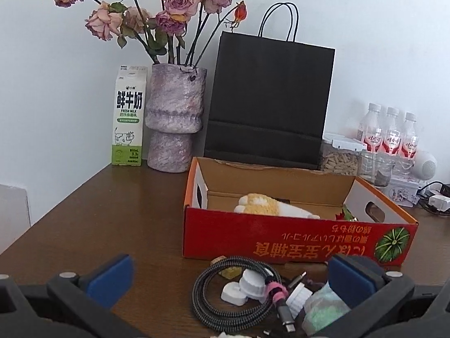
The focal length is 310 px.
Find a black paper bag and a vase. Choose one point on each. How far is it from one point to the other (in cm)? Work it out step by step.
Black paper bag: at (271, 87), depth ≈ 63.1 cm
Vase: at (175, 99), depth ≈ 62.1 cm
Offset across the image ≈ 20.4 cm
Depth offset = 63.1 - 62.1 = 1.0 cm
Total distance = √(offset across the image² + depth offset²) = √(20.4² + 1.0²) = 20.4 cm
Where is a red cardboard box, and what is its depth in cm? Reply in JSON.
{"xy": [382, 234], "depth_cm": 37.3}
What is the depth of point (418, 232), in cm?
52.8
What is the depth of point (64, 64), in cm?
70.9
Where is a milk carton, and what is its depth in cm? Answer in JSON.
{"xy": [132, 77], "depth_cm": 63.6}
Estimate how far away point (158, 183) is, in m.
0.604
